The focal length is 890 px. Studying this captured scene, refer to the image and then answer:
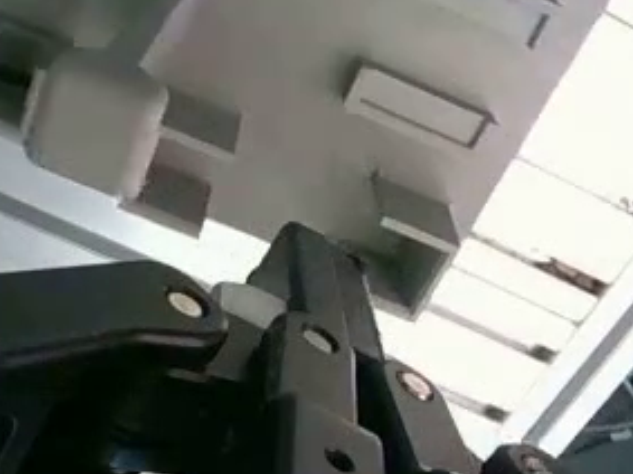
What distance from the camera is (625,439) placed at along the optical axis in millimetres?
1442

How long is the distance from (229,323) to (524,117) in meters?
0.256

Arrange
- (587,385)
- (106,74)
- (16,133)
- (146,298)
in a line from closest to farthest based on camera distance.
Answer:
(146,298)
(106,74)
(16,133)
(587,385)

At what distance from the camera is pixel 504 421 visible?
437 mm

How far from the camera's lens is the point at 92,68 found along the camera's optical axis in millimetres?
213

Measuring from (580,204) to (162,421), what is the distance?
1.005 ft

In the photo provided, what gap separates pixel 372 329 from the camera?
14.5 cm

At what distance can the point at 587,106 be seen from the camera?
0.367m

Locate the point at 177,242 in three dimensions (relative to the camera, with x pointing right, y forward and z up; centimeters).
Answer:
(-6.1, 39.0, -0.3)

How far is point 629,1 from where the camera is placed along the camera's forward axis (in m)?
0.349

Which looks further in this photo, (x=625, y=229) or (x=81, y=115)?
(x=625, y=229)

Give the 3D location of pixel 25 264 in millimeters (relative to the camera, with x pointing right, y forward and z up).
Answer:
(-132, 395, -13)

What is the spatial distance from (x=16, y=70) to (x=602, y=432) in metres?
1.294

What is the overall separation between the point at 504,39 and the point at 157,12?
13.8 cm

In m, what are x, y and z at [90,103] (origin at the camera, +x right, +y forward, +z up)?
(-0.054, 0.213, 0.032)

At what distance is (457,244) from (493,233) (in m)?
0.053

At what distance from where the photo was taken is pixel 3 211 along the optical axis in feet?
1.254

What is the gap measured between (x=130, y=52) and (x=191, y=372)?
5.51 inches

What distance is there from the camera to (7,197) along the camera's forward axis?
1.245ft

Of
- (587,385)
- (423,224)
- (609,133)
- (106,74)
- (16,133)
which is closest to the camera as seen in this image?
(106,74)

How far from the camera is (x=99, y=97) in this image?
0.213 m

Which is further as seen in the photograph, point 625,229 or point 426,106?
point 625,229

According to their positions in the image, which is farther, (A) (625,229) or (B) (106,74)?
(A) (625,229)
